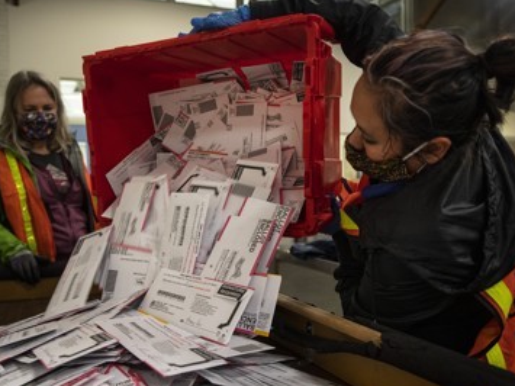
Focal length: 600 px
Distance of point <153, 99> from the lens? roughly 172 centimetres
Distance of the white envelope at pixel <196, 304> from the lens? roughly 119 centimetres
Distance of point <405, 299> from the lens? roughly 116 centimetres
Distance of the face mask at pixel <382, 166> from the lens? roughly 118 centimetres
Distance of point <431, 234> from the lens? roughly 108 centimetres
